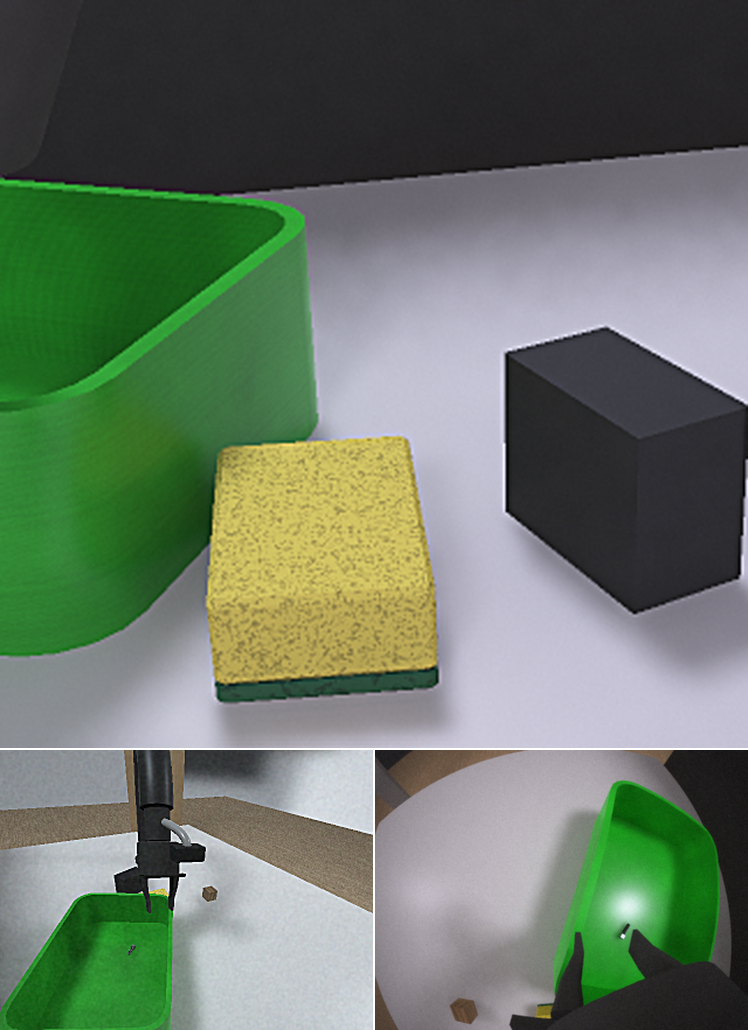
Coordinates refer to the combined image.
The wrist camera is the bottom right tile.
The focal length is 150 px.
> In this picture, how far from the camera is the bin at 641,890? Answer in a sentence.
I'd say 21.4 cm.
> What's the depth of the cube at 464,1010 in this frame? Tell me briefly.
14.0 cm.
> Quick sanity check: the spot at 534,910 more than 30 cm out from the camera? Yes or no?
no
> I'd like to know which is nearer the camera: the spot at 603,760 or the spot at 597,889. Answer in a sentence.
The spot at 597,889 is nearer the lens.
